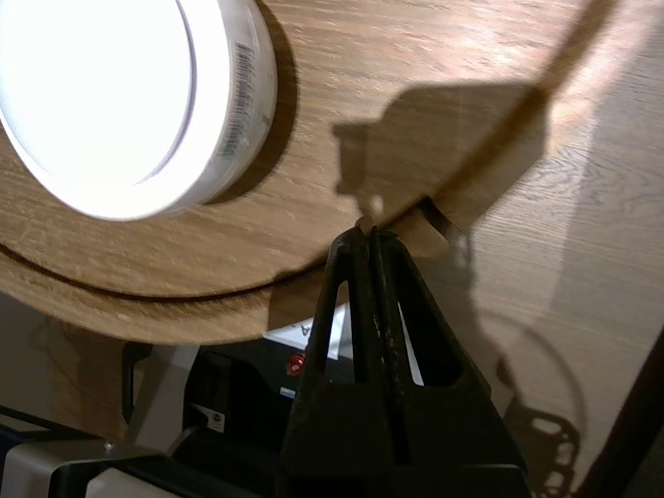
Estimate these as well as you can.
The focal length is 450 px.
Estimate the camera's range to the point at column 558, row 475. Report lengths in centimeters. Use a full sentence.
The point at column 558, row 475 has a depth from the camera of 77.5cm.
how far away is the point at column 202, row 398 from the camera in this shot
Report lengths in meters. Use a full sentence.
The distance from the camera to the point at column 202, row 398 is 0.661m.
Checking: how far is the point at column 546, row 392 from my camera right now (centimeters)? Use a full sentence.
The camera is separated from the point at column 546, row 392 by 74.7cm.
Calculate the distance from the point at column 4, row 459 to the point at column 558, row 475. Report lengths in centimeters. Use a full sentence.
Going straight from the point at column 4, row 459 to the point at column 558, row 475 covers 81.5cm.
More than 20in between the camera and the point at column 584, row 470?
yes
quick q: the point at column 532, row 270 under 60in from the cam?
yes
